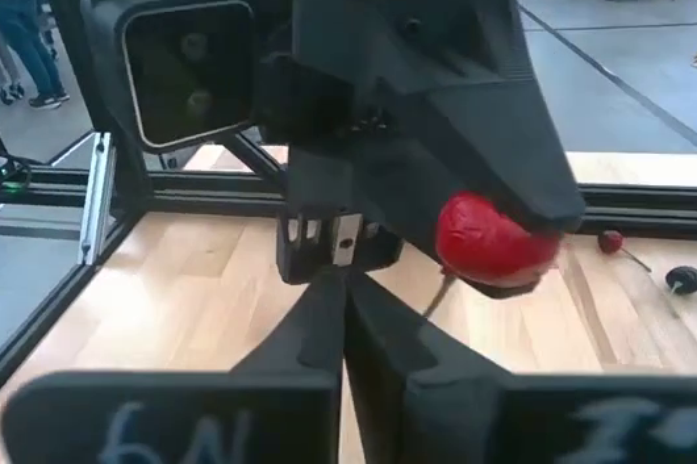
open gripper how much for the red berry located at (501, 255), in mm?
roughly 14 mm

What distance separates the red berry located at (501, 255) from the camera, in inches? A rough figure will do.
roughly 3 in

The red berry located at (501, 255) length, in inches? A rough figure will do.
roughly 1 in

